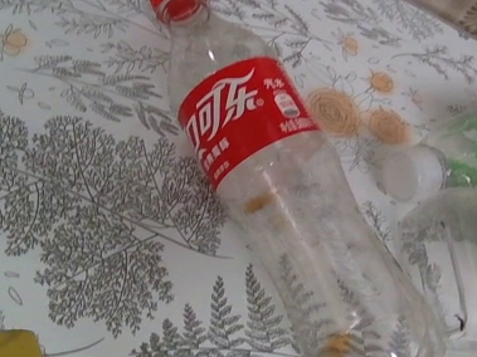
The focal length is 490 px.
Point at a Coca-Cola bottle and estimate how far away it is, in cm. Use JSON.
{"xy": [368, 335], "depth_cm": 20.6}
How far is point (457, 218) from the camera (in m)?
0.252
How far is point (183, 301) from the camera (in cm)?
23.4
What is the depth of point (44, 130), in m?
0.250
